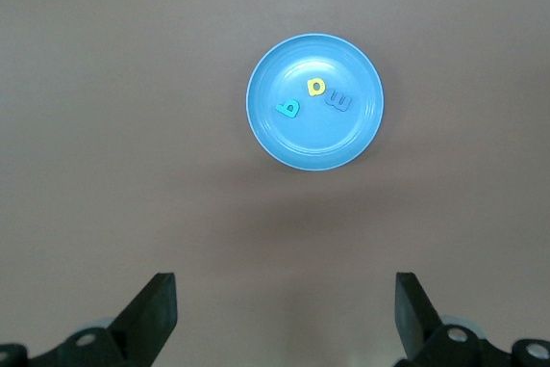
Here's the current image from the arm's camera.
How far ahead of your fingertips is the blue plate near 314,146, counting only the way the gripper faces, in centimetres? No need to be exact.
40 cm
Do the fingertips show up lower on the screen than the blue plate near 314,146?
yes
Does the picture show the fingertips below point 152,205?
yes
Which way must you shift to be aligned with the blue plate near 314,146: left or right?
right
